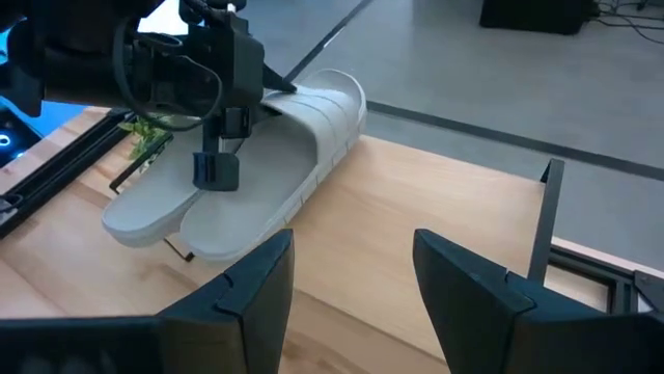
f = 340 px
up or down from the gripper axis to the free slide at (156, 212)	down
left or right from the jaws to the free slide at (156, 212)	left
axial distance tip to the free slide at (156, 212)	8.0 inches
